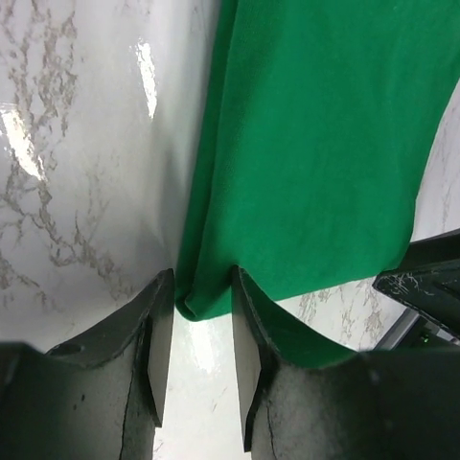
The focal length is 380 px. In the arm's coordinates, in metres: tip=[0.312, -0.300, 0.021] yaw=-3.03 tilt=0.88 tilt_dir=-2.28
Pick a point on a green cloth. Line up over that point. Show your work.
Green cloth: pixel (330, 91)
Going straight down, the gripper lands at: (200, 278)
Gap right in the image ≈ 0.072 m
Gap up in the image ≈ 0.071 m
Image right, in the arm's axes = (cos(yaw), sin(yaw)) = (cos(-3.03), sin(-3.03)) = (-0.994, -0.111)
Image up, in the arm's axes = (-sin(yaw), cos(yaw)) = (0.111, -0.994)
Move = gap right × image right + gap up × image up = 0.072 × (-0.994, -0.111) + 0.071 × (0.111, -0.994) = (-0.064, -0.079) m
New position = tip + move = (0.312, -0.300) + (-0.064, -0.079) = (0.248, -0.379) m
Length of the move = √((-0.064)² + (-0.079)²) = 0.102 m
Lined up before moving (within 0.02 m)? 0.102 ≥ 0.02, so no
